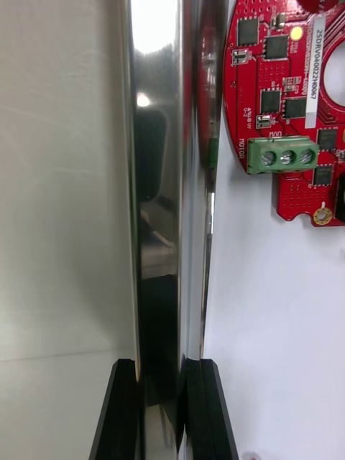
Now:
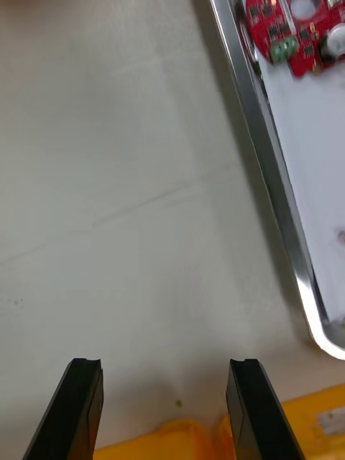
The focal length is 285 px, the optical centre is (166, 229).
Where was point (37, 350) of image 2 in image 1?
out of view
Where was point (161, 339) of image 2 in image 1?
out of view
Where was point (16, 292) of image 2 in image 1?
out of view
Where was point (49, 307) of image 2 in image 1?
out of view
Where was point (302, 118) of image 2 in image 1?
out of view
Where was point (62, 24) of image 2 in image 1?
out of view
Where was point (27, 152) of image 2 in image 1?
out of view
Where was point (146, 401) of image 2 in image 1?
out of view
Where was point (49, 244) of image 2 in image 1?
out of view
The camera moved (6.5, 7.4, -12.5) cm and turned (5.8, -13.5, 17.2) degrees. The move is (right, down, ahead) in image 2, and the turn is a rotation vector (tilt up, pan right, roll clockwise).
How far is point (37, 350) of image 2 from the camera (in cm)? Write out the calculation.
In image 1: out of view, so can't triangulate
Estimated depth ≈ 26.8 cm
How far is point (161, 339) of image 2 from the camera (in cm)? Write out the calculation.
In image 1: out of view, so can't triangulate
Estimated depth ≈ 25.8 cm
